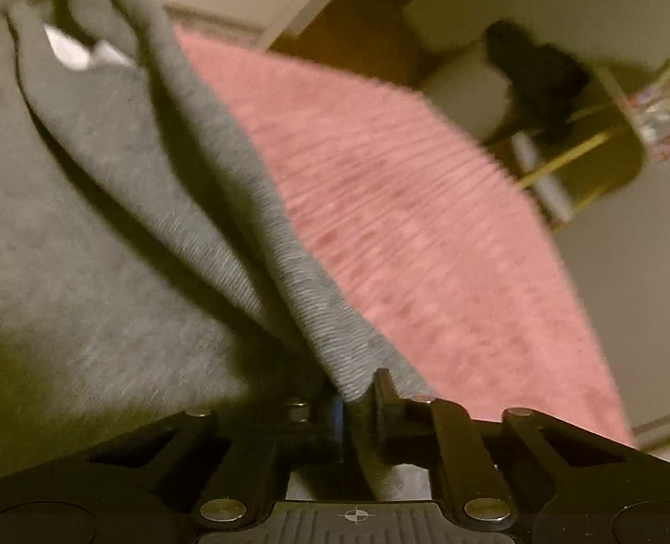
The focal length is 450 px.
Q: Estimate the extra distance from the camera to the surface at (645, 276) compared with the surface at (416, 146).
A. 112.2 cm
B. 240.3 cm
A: A. 112.2 cm
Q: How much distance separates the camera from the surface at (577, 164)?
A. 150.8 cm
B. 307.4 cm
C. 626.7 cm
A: A. 150.8 cm
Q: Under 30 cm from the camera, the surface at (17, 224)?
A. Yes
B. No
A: A. Yes
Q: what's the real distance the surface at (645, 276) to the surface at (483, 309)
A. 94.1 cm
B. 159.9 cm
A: B. 159.9 cm
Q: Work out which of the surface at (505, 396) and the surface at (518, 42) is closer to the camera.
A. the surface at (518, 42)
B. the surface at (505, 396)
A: B. the surface at (505, 396)
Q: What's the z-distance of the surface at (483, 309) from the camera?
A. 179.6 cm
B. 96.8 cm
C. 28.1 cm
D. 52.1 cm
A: C. 28.1 cm
